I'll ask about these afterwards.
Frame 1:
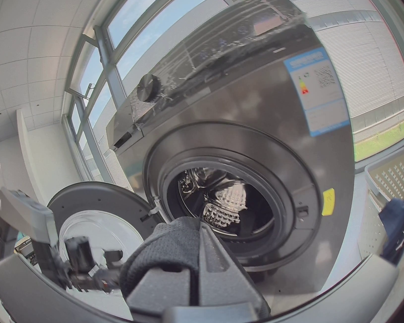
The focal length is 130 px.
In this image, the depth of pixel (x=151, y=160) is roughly 32 cm.
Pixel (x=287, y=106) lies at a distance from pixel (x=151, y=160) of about 31 cm.
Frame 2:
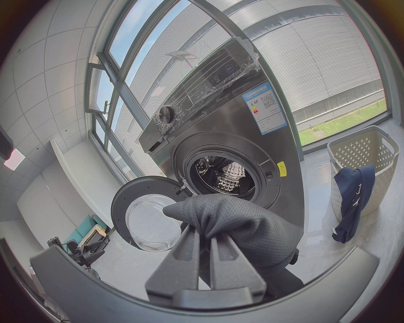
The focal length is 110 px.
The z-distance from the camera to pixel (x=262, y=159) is 29 cm.
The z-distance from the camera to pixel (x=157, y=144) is 46 cm.
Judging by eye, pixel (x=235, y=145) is 31 cm from the camera.
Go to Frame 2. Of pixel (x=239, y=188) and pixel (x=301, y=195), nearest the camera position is pixel (x=301, y=195).
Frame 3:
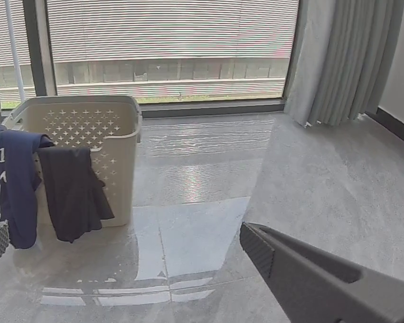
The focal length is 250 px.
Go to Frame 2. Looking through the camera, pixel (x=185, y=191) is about 53 cm away.
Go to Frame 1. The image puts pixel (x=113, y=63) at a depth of 116 cm.
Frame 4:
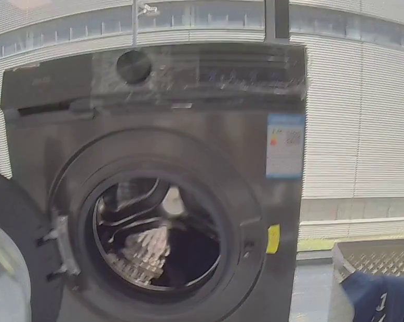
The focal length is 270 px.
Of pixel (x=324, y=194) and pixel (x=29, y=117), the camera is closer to pixel (x=29, y=117).
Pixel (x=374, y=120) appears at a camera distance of 121 cm.
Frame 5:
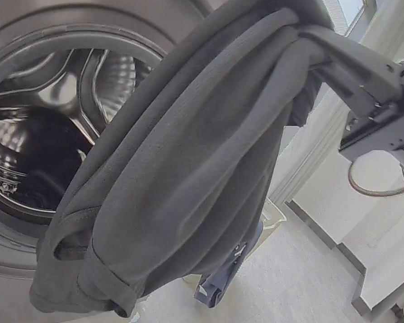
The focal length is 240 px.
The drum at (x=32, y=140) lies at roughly 48 cm from the camera.
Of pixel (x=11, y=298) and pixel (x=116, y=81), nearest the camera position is pixel (x=11, y=298).
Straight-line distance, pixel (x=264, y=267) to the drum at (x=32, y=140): 121 cm.
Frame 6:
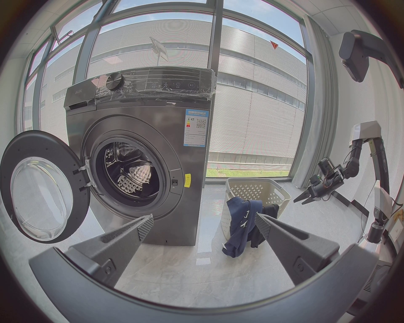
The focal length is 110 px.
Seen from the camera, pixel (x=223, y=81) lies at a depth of 92 cm.
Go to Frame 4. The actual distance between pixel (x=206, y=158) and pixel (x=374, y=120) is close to 115 cm.
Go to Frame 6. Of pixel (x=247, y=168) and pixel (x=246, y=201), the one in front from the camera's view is pixel (x=246, y=201).
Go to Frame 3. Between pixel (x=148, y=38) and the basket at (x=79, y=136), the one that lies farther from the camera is pixel (x=148, y=38).
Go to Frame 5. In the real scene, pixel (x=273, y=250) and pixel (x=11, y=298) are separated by 144 cm, point to point.
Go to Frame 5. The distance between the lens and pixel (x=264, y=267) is 119 cm.
